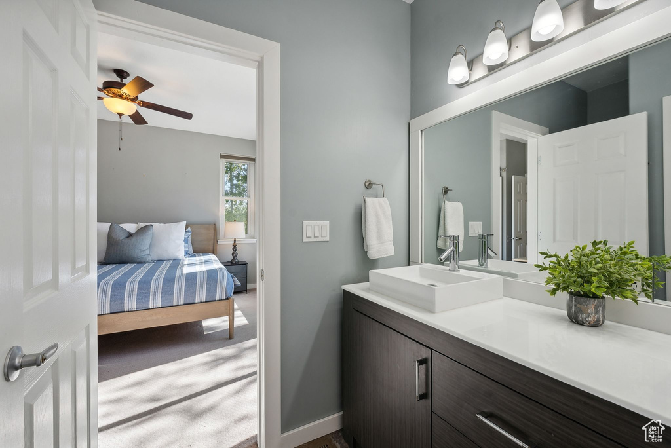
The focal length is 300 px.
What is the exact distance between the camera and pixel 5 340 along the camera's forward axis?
0.55 meters

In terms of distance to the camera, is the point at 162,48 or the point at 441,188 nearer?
the point at 441,188

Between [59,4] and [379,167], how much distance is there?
1447 millimetres

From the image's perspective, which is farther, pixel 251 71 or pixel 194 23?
pixel 251 71

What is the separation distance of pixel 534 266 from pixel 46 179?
1697 mm

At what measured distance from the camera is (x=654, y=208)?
96 centimetres

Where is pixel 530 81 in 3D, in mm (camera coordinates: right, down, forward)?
(820, -599, 1267)

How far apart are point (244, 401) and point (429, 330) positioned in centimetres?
151

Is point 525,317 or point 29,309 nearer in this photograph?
point 29,309

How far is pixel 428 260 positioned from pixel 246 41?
1510 millimetres

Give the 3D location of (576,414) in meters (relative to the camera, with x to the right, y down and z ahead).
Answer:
(0.53, 0.42, 0.66)

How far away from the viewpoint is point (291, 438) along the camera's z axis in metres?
1.54

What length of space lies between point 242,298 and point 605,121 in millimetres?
4286

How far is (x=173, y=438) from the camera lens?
5.36 ft

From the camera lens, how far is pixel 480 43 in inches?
58.4

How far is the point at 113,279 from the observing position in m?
2.65

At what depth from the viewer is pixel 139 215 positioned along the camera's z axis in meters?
4.34

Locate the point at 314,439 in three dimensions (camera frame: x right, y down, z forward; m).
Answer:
(-0.11, 1.15, 1.60)

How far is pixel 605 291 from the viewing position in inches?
35.9

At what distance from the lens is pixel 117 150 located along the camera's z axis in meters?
4.21

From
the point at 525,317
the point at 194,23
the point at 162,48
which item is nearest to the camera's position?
the point at 525,317

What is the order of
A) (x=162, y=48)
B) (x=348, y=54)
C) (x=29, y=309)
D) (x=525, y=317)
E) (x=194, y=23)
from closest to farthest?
(x=29, y=309) < (x=525, y=317) < (x=194, y=23) < (x=348, y=54) < (x=162, y=48)

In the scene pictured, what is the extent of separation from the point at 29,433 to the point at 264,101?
53.8 inches
